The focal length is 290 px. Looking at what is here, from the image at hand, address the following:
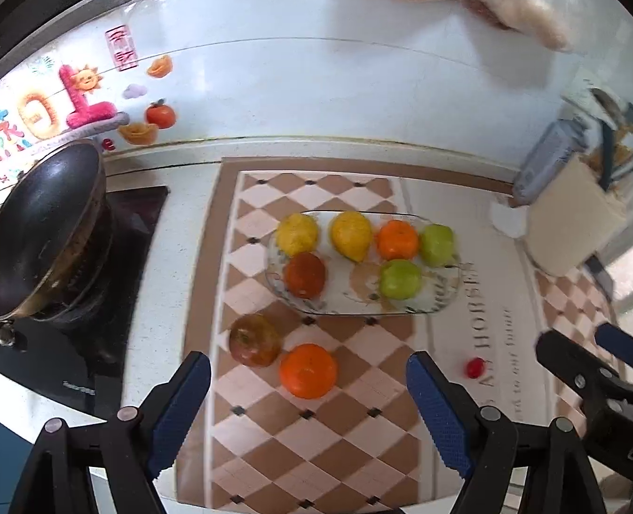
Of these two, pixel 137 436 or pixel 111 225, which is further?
pixel 111 225

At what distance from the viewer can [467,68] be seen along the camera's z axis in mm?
331

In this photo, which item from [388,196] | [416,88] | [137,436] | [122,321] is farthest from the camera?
[388,196]

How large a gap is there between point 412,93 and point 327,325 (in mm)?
379

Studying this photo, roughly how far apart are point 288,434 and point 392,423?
0.129 metres

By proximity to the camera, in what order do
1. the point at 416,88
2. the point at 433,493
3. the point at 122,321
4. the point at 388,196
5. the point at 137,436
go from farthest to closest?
the point at 388,196 > the point at 416,88 > the point at 122,321 > the point at 433,493 > the point at 137,436

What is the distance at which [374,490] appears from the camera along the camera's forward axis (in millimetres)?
260

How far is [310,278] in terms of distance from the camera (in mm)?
333

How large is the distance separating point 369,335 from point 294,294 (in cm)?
11.3

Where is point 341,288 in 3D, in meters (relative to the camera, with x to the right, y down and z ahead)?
(0.034, 0.041, 0.381)

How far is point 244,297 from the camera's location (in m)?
0.375

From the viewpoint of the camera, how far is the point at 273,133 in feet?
1.543

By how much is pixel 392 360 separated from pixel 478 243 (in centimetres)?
26.2

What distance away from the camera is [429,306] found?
0.360 m

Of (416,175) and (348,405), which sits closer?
(348,405)

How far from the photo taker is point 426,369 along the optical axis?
0.312ft

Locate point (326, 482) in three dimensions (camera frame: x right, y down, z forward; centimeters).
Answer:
(1.4, 26.5, 26.5)

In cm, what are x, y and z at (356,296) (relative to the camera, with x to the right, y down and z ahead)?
(5.3, 5.3, 37.6)

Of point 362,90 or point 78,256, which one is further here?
point 362,90

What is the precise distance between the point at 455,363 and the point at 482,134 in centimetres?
40.9

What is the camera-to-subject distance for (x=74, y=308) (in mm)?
321

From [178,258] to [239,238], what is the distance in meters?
0.098

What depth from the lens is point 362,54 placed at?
33.6 cm
